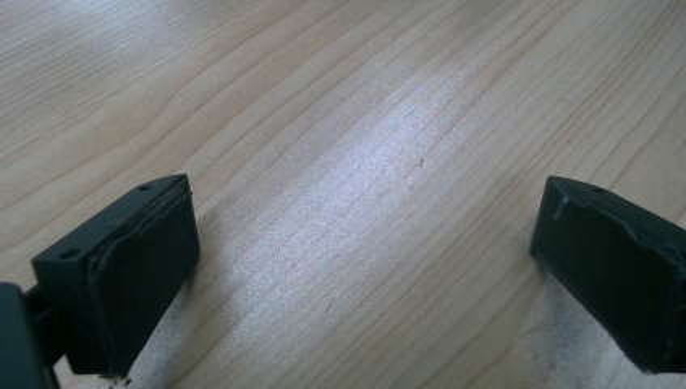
The camera sees the surface at (x=122, y=60) at a depth of 12.3 cm.
In the real scene, the surface at (x=314, y=242) and the surface at (x=117, y=138) are separated by 7.2 cm, point to point.
Weighing the surface at (x=321, y=324) against the surface at (x=555, y=85) for camera distance, the nearer is the surface at (x=321, y=324).
The camera is separated from the surface at (x=345, y=237) by 10.0 cm.
